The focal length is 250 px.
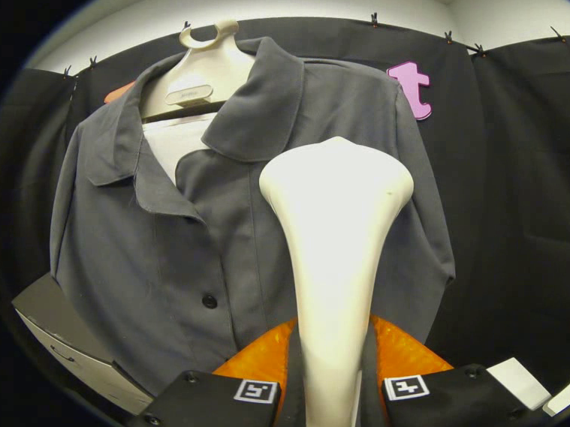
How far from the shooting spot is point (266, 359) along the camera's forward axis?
0.086 metres

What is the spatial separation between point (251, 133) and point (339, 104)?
85mm

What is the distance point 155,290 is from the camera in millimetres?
218

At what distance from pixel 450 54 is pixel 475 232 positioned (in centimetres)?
99.4

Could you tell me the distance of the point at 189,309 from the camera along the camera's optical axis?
0.216m

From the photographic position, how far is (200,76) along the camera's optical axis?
0.689 feet

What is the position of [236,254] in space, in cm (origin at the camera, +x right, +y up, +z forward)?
(-4.4, -4.1, 21.3)

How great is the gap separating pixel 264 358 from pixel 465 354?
142.4 centimetres

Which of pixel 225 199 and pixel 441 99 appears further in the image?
pixel 441 99

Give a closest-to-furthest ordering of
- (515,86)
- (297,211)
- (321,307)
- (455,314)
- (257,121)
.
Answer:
(321,307) → (297,211) → (257,121) → (515,86) → (455,314)

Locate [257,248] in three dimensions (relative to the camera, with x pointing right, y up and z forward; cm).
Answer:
(-2.4, -3.4, 21.1)

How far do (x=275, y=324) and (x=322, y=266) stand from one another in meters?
0.140

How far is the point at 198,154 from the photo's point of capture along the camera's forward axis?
19.6cm

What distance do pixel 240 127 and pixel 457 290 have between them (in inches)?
48.05

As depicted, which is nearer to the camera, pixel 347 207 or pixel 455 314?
pixel 347 207

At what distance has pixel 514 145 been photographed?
63.3 centimetres

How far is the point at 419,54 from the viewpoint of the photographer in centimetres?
72.7

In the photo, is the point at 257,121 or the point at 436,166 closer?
the point at 257,121

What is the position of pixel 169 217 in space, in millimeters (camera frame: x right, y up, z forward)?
(-105, -3, 204)

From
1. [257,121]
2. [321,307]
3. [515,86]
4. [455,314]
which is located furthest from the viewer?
[455,314]

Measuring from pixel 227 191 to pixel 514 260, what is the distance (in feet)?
3.574

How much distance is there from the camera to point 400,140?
0.191 m

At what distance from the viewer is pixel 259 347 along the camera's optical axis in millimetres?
98
